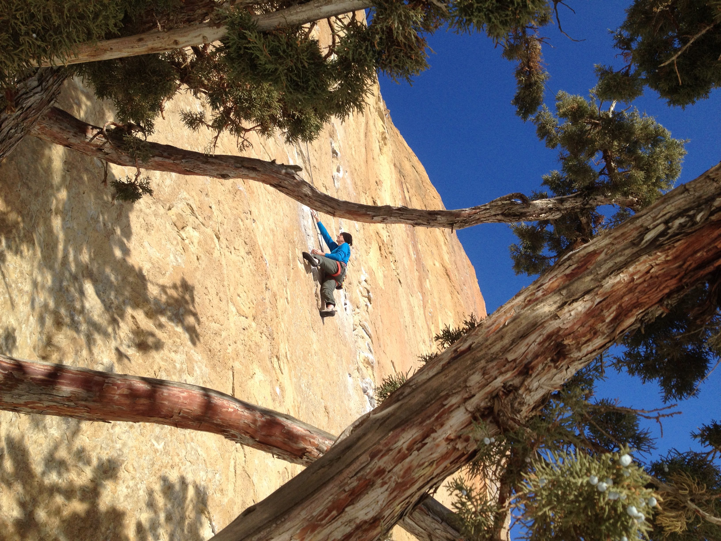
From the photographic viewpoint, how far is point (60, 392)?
3012 millimetres

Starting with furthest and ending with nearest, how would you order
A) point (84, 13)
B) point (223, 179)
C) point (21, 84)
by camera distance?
point (223, 179), point (21, 84), point (84, 13)

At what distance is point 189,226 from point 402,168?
55.4 feet

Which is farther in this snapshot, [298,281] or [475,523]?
[298,281]

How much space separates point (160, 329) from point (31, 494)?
1.98 metres

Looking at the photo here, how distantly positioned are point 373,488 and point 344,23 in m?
2.36

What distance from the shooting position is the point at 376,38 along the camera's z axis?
103 inches

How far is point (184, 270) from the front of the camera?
5.90 metres

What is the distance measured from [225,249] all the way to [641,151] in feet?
16.9

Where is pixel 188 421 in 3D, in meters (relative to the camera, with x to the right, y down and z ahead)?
(-1.15, 1.01, 3.35)

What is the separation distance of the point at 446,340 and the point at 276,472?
355cm

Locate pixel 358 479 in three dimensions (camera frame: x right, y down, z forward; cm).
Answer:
(-1, 90, 215)

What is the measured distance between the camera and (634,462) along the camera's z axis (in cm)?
265

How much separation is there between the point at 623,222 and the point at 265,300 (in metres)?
5.57

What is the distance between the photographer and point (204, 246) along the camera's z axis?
20.7 ft

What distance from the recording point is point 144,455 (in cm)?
446

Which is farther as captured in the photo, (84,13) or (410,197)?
(410,197)

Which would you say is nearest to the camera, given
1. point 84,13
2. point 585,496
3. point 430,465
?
point 585,496

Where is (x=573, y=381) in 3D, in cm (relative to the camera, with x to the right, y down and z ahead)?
(168, 88, 393)

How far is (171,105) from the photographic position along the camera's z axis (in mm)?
6789

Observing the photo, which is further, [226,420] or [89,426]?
[89,426]

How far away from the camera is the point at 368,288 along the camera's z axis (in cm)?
1241

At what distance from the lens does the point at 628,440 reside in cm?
340
